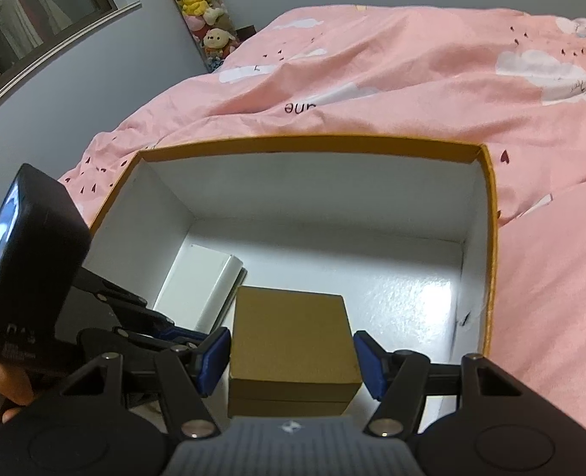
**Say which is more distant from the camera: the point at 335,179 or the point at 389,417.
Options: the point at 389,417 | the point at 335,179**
the point at 335,179

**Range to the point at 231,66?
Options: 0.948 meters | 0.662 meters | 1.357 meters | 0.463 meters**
0.662 meters

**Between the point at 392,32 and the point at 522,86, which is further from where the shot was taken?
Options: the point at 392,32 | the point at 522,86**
the point at 392,32

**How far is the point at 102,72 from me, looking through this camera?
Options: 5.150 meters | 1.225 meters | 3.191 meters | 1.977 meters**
1.225 meters

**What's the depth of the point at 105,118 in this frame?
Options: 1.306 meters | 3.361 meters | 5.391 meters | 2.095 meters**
1.306 meters

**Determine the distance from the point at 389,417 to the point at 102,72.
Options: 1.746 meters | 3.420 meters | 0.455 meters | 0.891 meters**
1.746 meters

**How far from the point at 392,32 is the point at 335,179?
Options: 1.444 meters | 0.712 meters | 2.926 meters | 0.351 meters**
0.351 meters

